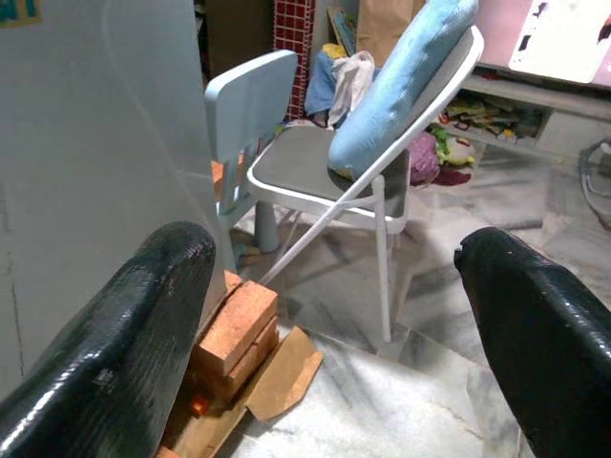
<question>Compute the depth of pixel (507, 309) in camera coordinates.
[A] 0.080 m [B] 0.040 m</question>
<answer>[A]</answer>
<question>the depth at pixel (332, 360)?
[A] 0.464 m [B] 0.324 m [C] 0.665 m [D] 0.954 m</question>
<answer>[D]</answer>
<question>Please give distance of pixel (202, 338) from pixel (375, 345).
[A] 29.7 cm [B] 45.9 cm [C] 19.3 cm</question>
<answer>[B]</answer>
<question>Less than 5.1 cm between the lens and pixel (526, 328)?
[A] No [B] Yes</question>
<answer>[A]</answer>
